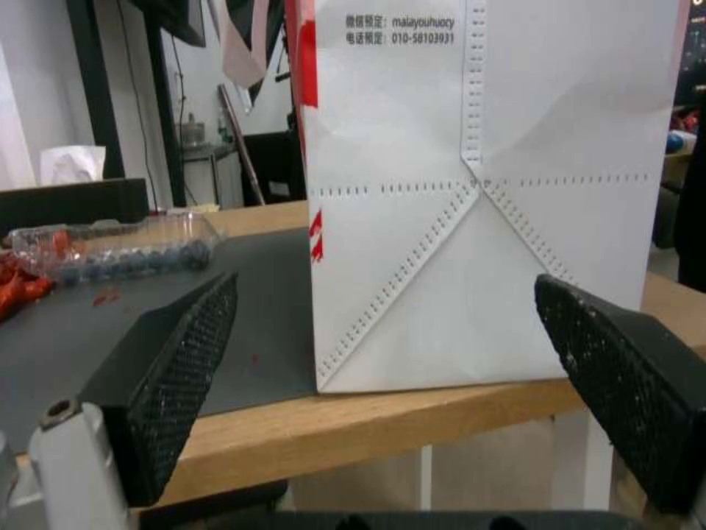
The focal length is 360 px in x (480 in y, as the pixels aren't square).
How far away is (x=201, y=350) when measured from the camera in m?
0.096

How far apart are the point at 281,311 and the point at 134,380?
27.3 centimetres

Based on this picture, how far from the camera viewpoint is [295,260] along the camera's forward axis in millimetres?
469

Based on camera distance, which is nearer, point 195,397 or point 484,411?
point 195,397

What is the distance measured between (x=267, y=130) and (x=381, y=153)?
2.596 metres

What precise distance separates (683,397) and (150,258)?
518mm

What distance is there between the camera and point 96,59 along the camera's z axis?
838mm

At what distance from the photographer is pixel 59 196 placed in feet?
2.119

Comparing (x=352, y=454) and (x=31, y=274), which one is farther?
(x=31, y=274)

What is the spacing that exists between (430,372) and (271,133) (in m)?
2.573

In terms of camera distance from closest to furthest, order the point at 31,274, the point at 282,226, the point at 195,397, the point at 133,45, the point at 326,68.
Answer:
the point at 195,397
the point at 326,68
the point at 31,274
the point at 282,226
the point at 133,45

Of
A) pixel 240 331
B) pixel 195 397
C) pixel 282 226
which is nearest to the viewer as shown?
pixel 195 397

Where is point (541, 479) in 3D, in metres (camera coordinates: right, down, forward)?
(0.630, 0.545, 1.187)

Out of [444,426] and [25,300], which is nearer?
[444,426]

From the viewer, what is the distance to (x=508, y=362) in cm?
21.3

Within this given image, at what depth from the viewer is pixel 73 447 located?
63 mm

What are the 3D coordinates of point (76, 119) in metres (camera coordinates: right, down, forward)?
(-0.698, -0.271, 0.888)

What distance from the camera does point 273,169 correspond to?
8.769 feet

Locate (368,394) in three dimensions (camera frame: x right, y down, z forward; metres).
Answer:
(0.009, 0.061, 0.221)

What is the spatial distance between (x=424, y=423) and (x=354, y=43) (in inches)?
6.26

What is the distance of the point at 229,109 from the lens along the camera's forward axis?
8.202 feet

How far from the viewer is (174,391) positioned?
3.24 inches

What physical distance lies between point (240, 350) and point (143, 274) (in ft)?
0.840
